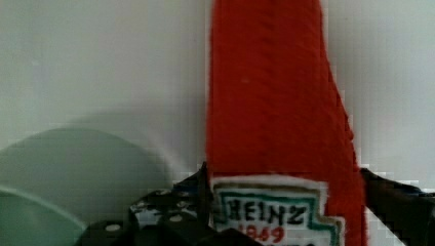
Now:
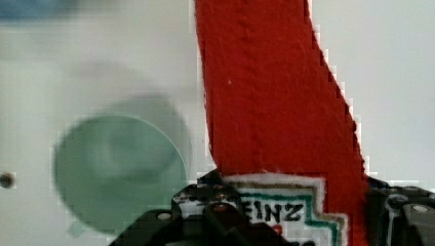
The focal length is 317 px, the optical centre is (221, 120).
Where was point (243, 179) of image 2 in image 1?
moved
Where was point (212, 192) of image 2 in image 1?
on the gripper
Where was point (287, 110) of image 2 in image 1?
moved
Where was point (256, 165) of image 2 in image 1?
moved
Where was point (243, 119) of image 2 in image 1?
moved
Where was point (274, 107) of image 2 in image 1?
moved
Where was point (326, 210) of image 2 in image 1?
moved
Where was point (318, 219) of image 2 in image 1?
moved
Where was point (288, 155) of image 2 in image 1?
moved
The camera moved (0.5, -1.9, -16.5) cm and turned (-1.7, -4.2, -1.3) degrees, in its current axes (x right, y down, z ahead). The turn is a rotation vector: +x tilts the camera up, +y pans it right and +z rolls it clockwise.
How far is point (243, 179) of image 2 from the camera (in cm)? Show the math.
Same point in image 1: it moved, so can't triangulate
Estimated depth ≈ 12.8 cm
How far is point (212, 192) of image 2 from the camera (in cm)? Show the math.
Same point in image 1: it moves with the camera, so can't triangulate
Estimated depth ≈ 12.1 cm
